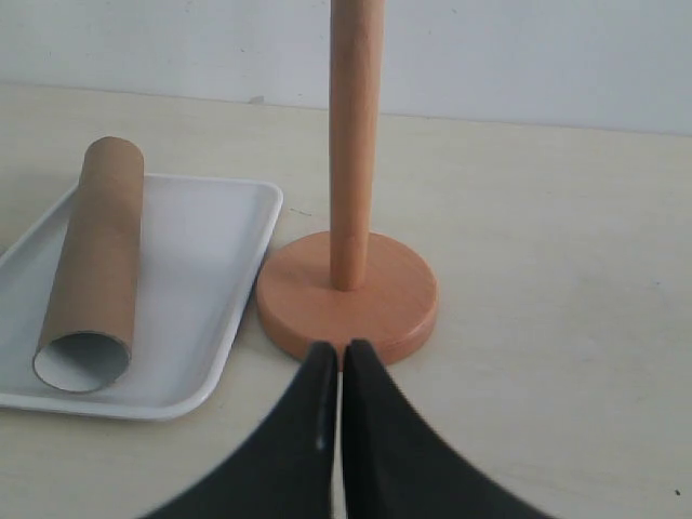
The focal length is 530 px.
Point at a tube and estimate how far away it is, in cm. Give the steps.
Location: (92, 261)
Edges: (59, 256), (137, 275)
Apparent size = √((137 − 59)² + (275 − 256)²) = 80 px
Physical size ≈ 5.3 cm
Depth = focal length × physical size ÷ apparent size = 530 × 5.3 ÷ 80 = 35.1 cm
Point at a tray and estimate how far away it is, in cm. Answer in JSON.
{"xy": [207, 271], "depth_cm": 41.6}
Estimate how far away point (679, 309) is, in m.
0.384
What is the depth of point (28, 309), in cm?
37.9
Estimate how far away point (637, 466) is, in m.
0.284
